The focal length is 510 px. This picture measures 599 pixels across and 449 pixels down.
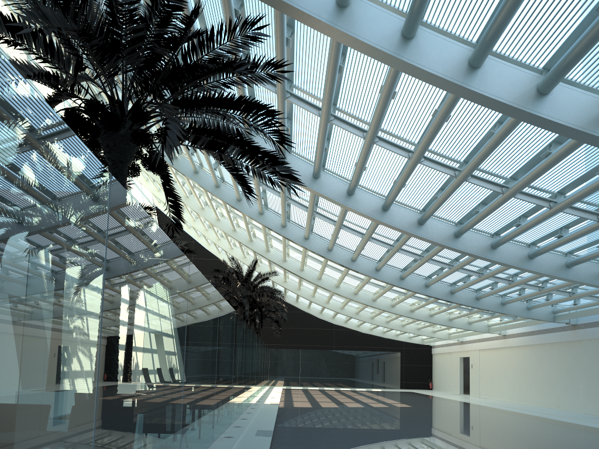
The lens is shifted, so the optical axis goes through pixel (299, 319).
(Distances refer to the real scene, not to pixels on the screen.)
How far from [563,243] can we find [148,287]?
983cm

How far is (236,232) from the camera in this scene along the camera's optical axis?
81.8 feet

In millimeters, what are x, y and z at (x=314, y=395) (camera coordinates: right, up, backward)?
(766, -3912, -26182)

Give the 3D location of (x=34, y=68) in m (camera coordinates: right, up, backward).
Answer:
(-3.09, 2.93, -5.94)

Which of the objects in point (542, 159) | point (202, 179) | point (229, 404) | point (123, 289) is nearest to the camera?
point (123, 289)

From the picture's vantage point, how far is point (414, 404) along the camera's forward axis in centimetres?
2104

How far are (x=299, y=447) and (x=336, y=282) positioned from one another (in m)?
16.5

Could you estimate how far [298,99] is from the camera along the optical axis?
388 inches

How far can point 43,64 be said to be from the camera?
20.6 meters

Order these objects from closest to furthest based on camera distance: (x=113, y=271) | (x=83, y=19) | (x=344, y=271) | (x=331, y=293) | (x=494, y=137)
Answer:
(x=113, y=271), (x=83, y=19), (x=494, y=137), (x=344, y=271), (x=331, y=293)

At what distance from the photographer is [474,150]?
9289 mm

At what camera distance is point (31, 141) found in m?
2.44

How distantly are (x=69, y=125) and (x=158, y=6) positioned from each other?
216 cm

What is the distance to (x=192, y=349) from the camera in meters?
6.69

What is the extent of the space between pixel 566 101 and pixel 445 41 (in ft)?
5.78

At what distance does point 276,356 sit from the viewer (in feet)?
117

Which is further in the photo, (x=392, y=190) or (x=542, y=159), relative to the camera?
(x=392, y=190)

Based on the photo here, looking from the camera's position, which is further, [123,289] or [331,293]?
[331,293]

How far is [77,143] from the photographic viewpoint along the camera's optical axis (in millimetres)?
2954

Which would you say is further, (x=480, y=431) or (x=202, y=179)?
(x=202, y=179)

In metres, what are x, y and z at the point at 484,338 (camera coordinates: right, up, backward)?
(9.98, -1.05, -27.58)

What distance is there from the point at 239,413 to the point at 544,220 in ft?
28.7

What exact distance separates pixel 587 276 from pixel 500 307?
6.10 metres
